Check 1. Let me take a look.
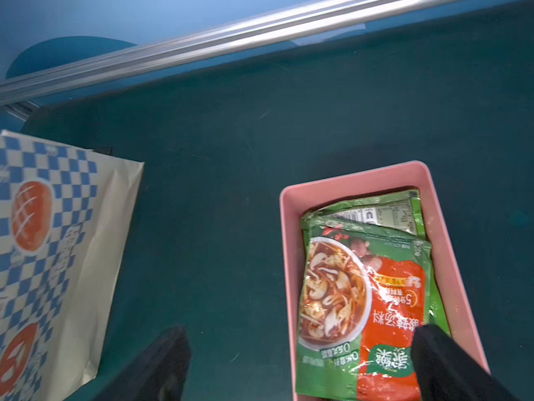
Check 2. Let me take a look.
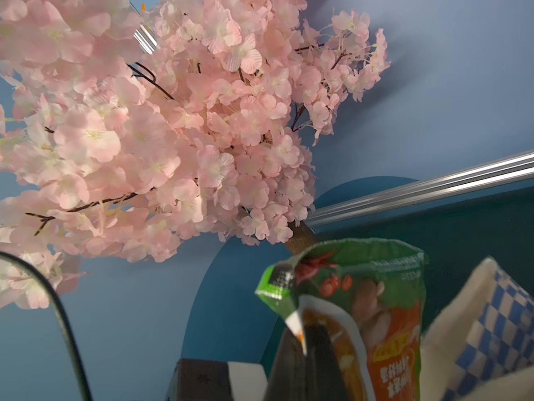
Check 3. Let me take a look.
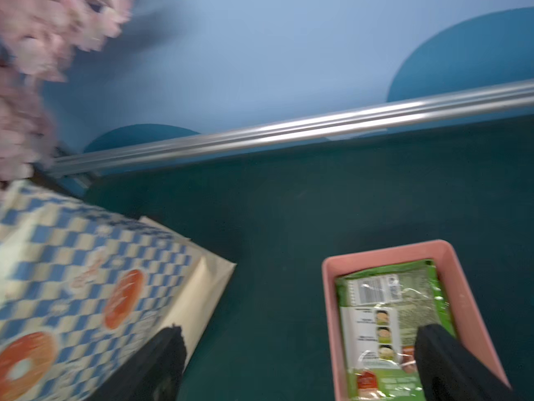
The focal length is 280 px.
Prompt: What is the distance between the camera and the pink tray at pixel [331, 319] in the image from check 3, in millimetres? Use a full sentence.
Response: The z-distance from the camera to the pink tray at pixel [331, 319] in the image from check 3 is 318 mm.

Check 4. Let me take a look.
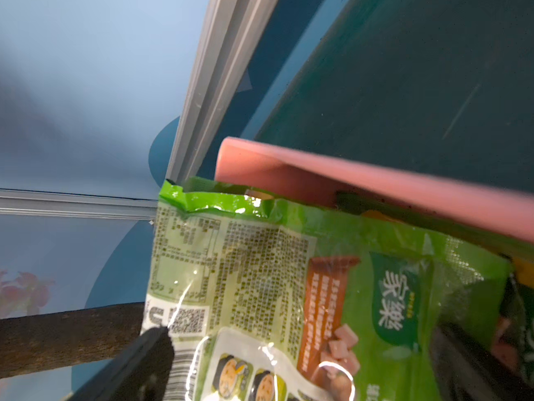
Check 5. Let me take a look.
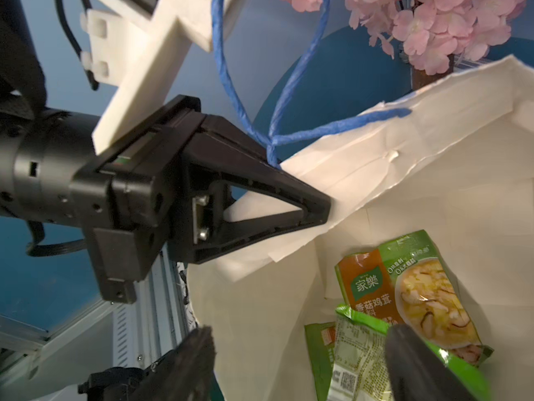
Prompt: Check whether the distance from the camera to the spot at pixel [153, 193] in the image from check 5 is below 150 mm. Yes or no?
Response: yes

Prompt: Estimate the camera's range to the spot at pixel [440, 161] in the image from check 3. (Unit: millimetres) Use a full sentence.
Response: The spot at pixel [440, 161] in the image from check 3 has a depth from the camera of 490 mm.

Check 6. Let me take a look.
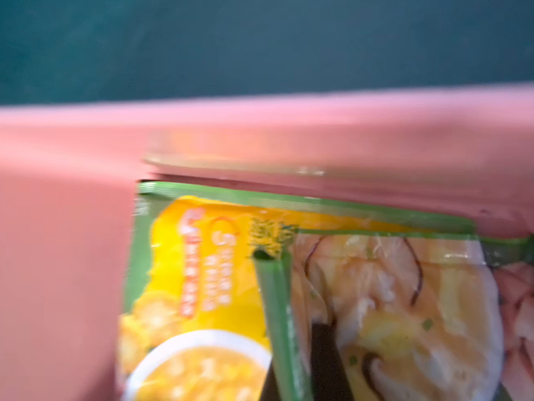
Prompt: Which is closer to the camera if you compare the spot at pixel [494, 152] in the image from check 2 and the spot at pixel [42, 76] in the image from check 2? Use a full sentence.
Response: Comparing the spot at pixel [494, 152] in the image from check 2 with the spot at pixel [42, 76] in the image from check 2, the nearer to the camera is the spot at pixel [42, 76] in the image from check 2.

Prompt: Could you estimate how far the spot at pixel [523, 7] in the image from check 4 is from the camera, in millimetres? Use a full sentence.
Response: Looking through the camera, the spot at pixel [523, 7] in the image from check 4 is about 90 mm away.

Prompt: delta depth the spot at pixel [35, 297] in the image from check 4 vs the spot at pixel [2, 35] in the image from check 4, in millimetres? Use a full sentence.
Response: The extra depth of the spot at pixel [35, 297] in the image from check 4 over the spot at pixel [2, 35] in the image from check 4 is 85 mm.

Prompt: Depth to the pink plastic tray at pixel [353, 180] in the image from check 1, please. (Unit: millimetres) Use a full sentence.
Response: The estimated depth of the pink plastic tray at pixel [353, 180] in the image from check 1 from the camera is 300 mm.

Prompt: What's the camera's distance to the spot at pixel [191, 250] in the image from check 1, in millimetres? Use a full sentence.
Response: The spot at pixel [191, 250] in the image from check 1 has a depth from the camera of 426 mm.

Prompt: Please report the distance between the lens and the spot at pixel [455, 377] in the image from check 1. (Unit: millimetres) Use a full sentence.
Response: The camera sees the spot at pixel [455, 377] in the image from check 1 at a depth of 69 mm.

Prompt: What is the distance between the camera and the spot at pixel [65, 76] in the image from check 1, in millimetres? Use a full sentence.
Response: The spot at pixel [65, 76] in the image from check 1 sits 568 mm from the camera.

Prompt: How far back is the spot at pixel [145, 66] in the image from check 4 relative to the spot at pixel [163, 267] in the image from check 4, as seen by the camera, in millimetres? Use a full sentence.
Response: The spot at pixel [145, 66] in the image from check 4 is farther from the camera than the spot at pixel [163, 267] in the image from check 4 by 175 mm.

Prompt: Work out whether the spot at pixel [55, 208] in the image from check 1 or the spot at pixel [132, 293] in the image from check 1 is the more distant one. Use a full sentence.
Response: Given the spot at pixel [55, 208] in the image from check 1 and the spot at pixel [132, 293] in the image from check 1, the farther one from the lens is the spot at pixel [132, 293] in the image from check 1.

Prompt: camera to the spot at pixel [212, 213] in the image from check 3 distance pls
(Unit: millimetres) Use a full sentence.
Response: The camera sees the spot at pixel [212, 213] in the image from check 3 at a depth of 605 mm.

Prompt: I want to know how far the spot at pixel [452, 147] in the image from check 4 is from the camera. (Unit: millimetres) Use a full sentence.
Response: The picture puts the spot at pixel [452, 147] in the image from check 4 at a depth of 111 mm.

